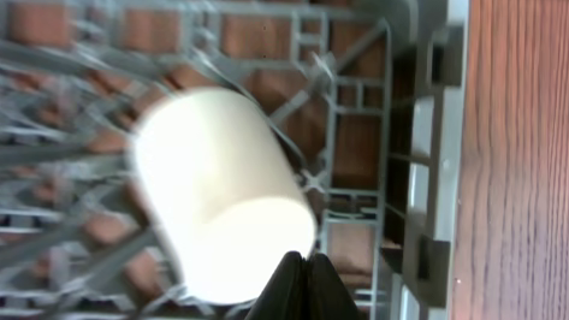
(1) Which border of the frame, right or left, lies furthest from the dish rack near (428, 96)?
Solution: Left
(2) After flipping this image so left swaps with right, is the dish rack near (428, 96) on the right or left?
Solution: Left
